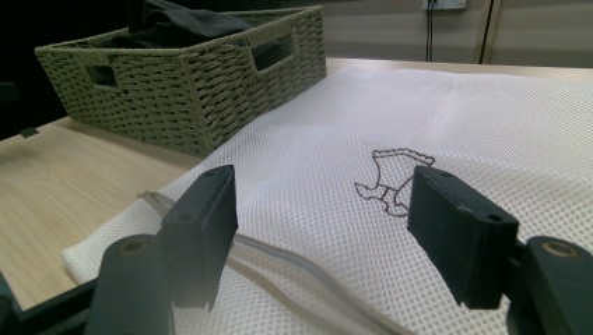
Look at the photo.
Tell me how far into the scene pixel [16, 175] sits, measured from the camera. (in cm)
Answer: 38.6
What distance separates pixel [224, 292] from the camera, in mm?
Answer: 187
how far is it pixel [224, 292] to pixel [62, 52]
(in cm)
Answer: 44.6
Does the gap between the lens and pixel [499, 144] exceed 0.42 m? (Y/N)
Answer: N
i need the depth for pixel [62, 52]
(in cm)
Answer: 42.8
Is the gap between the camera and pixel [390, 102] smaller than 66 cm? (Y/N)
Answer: Y
